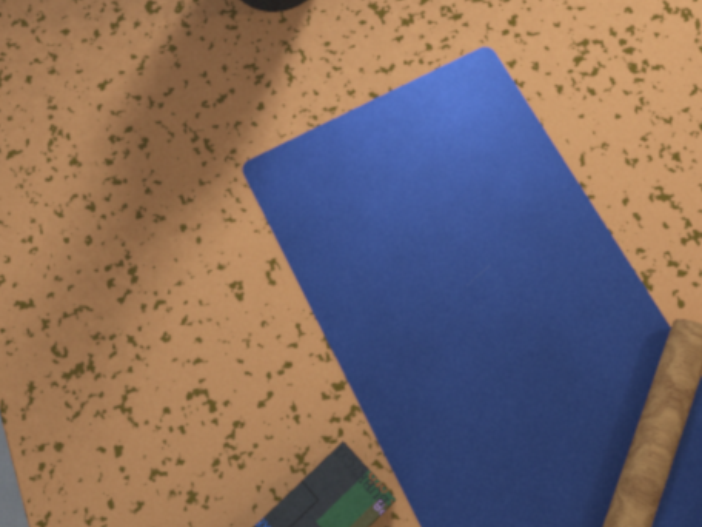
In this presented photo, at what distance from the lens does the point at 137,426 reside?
482 millimetres

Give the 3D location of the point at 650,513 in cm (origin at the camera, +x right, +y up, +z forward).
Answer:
(17.6, -14.7, 43.6)

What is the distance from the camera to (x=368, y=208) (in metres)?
0.52

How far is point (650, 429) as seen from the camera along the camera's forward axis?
44.9 centimetres

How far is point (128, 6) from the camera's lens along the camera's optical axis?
1.857 ft

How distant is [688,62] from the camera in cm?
53.7

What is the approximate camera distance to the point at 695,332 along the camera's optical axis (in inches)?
18.14

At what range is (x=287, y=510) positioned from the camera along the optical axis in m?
0.43

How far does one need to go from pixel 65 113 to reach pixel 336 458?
0.32m

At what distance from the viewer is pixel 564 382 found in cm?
48.0

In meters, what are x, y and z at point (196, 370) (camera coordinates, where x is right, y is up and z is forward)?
(-0.104, -0.072, 0.491)

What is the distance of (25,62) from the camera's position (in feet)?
1.83

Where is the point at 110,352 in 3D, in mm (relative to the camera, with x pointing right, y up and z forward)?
(-164, -60, 496)
